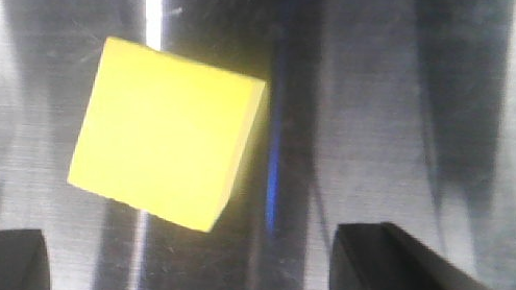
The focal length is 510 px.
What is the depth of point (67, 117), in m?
0.262
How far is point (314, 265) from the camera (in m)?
0.241
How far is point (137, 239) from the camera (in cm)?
25.8
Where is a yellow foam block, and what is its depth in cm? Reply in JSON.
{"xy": [169, 119], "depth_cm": 19.1}
